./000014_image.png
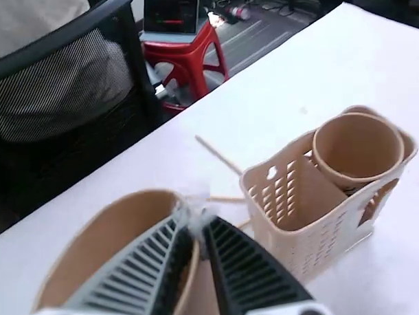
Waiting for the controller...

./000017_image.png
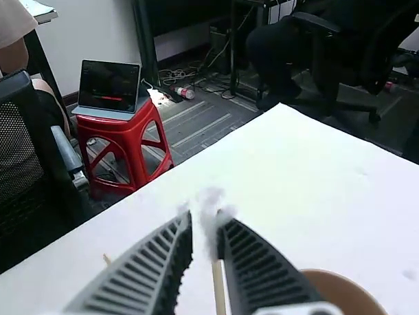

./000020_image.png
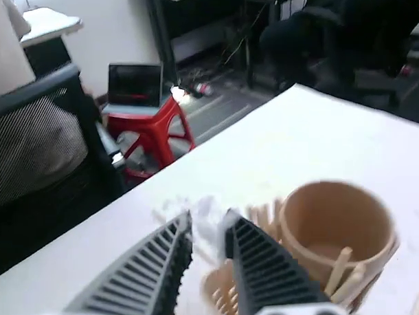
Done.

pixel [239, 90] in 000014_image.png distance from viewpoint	58.5 centimetres
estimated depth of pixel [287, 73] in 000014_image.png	58.9 centimetres
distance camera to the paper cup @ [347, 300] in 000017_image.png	18.2 centimetres
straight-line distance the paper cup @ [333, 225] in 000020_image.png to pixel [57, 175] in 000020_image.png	58.7 centimetres
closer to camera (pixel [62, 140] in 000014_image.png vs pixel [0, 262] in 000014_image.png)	pixel [0, 262] in 000014_image.png
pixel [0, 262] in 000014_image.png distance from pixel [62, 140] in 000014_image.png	32.2 centimetres
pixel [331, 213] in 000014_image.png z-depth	24.6 centimetres
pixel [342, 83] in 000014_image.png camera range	54.4 centimetres
